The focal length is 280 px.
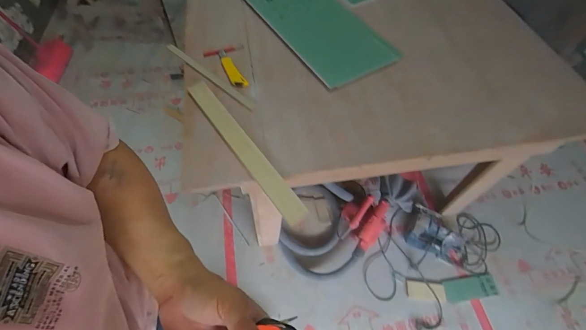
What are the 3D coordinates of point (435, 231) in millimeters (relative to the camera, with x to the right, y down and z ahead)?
(688, 318, 1328)

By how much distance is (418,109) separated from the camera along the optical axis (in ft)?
2.46

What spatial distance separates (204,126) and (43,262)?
55.4cm

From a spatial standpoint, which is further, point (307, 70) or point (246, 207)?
point (246, 207)

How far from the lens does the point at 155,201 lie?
0.34 meters

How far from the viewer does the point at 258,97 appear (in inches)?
30.44

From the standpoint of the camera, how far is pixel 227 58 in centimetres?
82.6

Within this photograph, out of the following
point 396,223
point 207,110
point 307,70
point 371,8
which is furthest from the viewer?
point 396,223

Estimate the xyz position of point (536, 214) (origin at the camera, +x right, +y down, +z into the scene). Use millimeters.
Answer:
(1240, 252, 1400)

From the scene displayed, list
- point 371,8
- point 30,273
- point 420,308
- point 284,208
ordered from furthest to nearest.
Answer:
point 420,308
point 371,8
point 284,208
point 30,273

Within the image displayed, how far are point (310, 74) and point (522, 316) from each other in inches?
51.69

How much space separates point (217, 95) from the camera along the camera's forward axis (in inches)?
30.49

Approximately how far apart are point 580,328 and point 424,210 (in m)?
0.73

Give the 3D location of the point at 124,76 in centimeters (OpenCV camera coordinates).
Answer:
(-114.1, -59.9, 186.4)

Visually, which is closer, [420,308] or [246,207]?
[420,308]

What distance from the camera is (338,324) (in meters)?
1.14

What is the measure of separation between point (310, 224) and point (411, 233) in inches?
19.13

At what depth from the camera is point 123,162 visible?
334 millimetres

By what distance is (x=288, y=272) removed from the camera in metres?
1.26

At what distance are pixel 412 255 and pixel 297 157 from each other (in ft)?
3.07

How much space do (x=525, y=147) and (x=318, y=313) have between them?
95.0cm

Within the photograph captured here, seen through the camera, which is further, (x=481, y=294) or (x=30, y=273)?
(x=481, y=294)

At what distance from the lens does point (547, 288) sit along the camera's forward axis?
4.088 ft
